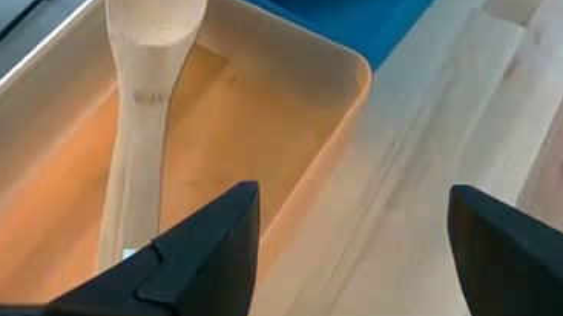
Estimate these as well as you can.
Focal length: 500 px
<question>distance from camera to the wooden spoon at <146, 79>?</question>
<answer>0.300 m</answer>
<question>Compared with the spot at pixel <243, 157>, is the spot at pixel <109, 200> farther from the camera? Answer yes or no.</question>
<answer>no</answer>
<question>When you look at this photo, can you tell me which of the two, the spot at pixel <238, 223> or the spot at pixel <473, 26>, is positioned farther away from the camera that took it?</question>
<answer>the spot at pixel <473, 26></answer>
